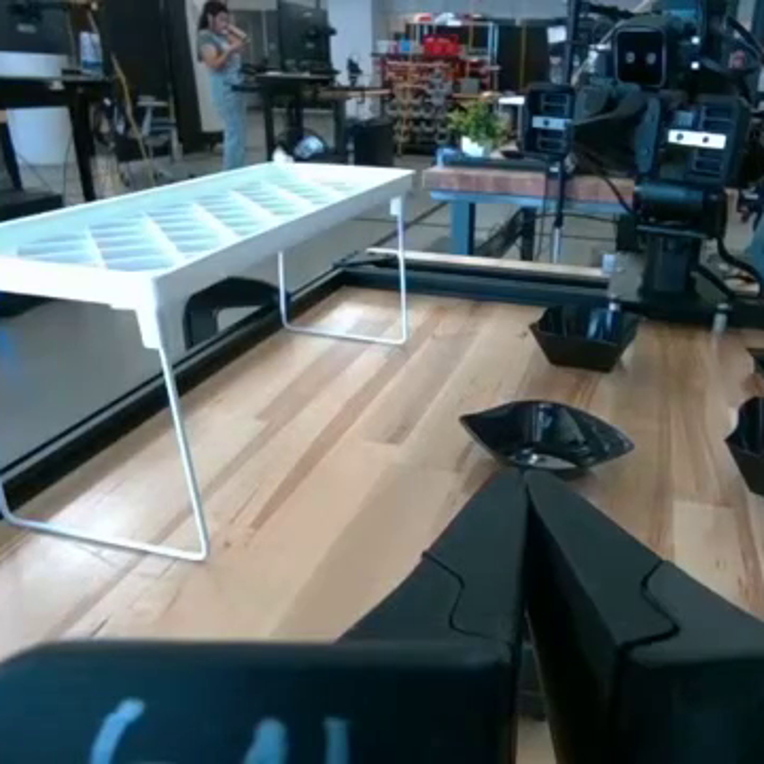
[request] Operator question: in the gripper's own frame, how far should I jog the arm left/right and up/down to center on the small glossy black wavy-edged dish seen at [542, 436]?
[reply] right 3.7 centimetres / down 13.2 centimetres
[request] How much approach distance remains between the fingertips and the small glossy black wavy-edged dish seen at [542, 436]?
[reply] about 33.1 centimetres
